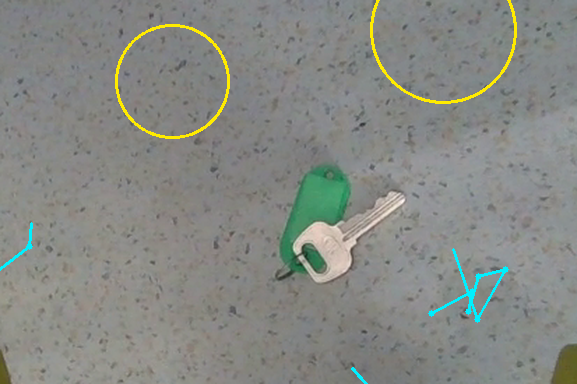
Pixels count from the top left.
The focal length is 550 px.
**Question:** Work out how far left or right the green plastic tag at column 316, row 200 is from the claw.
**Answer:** 0.7 inches to the right

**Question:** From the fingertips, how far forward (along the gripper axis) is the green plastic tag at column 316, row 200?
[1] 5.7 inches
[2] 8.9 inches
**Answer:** [1] 5.7 inches

